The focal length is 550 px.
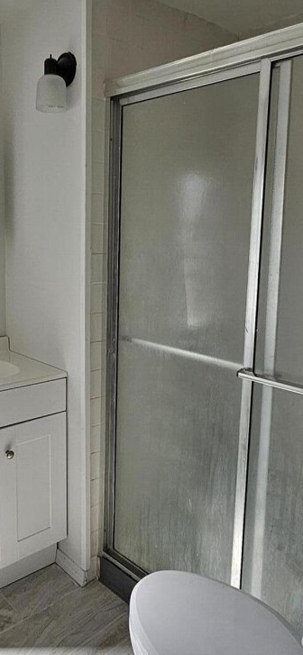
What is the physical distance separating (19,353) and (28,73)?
1195mm

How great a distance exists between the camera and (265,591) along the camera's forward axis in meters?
1.71

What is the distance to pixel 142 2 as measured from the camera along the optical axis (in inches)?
79.8

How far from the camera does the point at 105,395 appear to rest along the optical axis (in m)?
2.16

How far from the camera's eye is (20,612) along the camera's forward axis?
6.73 ft

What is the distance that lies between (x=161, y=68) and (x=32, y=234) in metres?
0.86

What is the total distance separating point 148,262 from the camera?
6.36ft

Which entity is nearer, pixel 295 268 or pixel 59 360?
pixel 295 268

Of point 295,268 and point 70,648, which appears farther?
point 70,648

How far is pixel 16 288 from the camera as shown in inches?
94.4

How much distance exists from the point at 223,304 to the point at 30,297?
0.97m

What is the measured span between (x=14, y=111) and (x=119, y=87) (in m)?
0.59

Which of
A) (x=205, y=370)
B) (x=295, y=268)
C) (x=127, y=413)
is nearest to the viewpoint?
(x=295, y=268)

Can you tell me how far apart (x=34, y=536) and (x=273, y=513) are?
0.99m

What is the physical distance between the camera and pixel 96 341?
209 centimetres

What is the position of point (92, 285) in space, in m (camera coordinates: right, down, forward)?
(-0.22, -0.16, 2.02)

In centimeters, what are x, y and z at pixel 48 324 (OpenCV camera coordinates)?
(-43, -2, 223)

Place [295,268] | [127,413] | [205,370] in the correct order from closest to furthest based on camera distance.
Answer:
[295,268] → [205,370] → [127,413]

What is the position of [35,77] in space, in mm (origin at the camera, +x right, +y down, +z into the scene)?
(-465, -1004, 2111)

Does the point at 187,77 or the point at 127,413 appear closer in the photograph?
the point at 187,77

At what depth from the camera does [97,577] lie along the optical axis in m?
2.27

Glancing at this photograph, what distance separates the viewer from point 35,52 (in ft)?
6.84

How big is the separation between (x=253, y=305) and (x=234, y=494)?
589 millimetres
